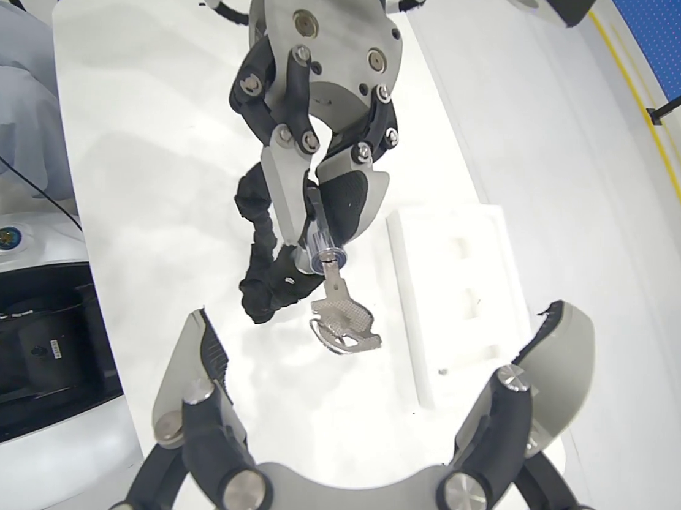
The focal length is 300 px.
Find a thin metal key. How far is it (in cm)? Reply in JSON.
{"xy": [344, 322], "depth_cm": 12.7}
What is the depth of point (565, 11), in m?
0.091
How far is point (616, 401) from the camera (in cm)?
140.0
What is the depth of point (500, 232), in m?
0.496
